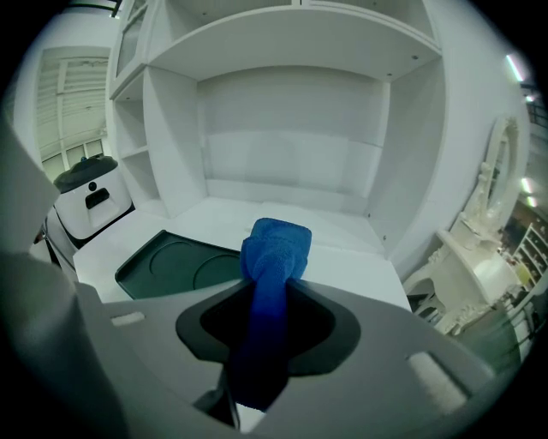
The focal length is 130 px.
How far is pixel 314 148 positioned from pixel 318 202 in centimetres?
19.8

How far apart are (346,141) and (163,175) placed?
62.3cm

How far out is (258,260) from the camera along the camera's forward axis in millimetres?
104

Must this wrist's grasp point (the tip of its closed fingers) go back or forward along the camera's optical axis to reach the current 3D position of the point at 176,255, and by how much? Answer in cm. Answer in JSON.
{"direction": "forward", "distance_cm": 8.5}

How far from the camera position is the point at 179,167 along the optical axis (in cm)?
39.5

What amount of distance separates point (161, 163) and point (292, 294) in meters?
0.490

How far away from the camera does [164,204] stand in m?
0.367

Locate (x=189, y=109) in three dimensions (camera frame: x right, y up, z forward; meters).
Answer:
(-0.306, 0.396, 0.351)

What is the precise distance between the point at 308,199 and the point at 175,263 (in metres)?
0.447

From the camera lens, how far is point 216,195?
566 millimetres

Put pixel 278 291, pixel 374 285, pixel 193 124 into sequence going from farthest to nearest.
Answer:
pixel 193 124 > pixel 374 285 > pixel 278 291

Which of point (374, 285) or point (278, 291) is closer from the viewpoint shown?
point (278, 291)

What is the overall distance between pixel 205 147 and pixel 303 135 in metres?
0.420

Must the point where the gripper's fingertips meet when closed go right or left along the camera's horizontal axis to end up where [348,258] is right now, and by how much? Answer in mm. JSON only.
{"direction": "right", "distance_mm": 198}

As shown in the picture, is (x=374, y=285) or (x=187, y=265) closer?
(x=187, y=265)

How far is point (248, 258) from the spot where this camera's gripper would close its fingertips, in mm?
21

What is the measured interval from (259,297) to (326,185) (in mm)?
476

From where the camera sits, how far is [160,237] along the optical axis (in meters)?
0.213

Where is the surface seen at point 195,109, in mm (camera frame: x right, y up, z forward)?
(-298, 416, 377)

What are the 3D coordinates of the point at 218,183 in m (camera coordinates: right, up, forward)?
(-0.234, 0.144, 0.537)

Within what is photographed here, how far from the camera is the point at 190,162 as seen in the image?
17.27 inches

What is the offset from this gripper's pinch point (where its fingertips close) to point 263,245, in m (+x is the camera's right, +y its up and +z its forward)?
(-0.001, 0.027, 0.004)

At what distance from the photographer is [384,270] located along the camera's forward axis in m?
0.247

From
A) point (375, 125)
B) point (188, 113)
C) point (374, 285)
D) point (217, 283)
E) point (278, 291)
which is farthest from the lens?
point (188, 113)

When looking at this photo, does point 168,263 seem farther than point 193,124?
No

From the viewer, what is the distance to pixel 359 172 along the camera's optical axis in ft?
1.355

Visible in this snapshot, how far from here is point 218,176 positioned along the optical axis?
0.559 meters
